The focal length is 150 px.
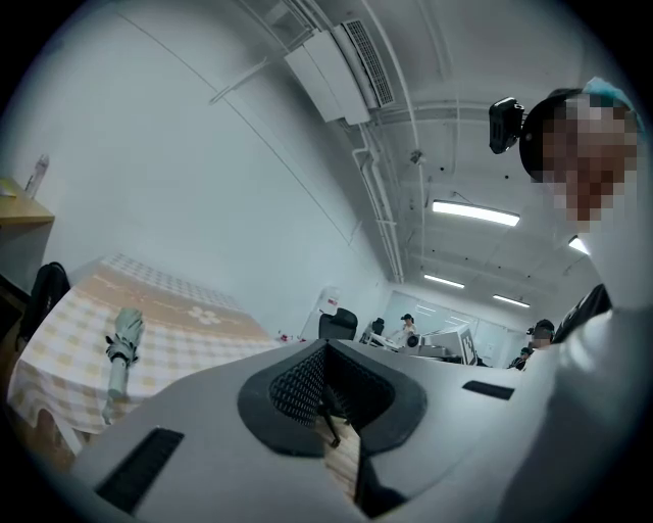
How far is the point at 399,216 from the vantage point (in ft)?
9.533

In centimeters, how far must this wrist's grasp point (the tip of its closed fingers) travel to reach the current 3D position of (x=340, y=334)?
146.6

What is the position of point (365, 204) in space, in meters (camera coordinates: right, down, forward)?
(0.773, -1.101, 2.817)

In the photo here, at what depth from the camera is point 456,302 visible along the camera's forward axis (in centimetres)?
391.4

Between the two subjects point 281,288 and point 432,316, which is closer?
point 281,288

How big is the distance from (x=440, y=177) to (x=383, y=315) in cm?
442.4

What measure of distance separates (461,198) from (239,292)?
3310mm

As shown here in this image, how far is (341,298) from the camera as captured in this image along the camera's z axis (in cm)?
284.8

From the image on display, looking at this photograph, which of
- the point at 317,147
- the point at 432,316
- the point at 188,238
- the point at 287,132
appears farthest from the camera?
the point at 432,316

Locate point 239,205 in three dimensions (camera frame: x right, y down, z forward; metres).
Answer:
(-0.737, -0.479, 1.175)

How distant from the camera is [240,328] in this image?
76.8 cm

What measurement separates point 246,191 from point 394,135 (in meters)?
2.210

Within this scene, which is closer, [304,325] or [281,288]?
[281,288]

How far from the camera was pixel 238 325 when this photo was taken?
2.597ft

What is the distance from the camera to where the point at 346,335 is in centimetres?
144.7

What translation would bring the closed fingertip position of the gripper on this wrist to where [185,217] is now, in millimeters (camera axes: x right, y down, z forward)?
(-1033, -381, 761)

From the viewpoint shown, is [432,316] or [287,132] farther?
[432,316]

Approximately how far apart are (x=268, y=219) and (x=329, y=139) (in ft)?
4.590

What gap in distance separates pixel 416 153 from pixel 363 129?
0.628 metres

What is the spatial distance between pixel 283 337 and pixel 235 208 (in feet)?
4.583

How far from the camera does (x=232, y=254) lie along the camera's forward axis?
4.008 feet

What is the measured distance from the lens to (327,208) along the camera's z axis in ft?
6.645

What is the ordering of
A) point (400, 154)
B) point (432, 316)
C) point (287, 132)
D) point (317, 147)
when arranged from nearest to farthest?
point (287, 132), point (317, 147), point (400, 154), point (432, 316)

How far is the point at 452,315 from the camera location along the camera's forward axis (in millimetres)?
3838

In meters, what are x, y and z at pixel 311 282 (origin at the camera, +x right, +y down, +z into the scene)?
(-0.193, 0.285, 2.108)

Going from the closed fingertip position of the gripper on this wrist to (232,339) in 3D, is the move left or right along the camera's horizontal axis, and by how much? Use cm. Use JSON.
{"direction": "left", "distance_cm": 44.8}

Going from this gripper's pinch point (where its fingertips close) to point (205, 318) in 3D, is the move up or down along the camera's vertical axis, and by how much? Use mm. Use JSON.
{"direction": "down", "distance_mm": 236}
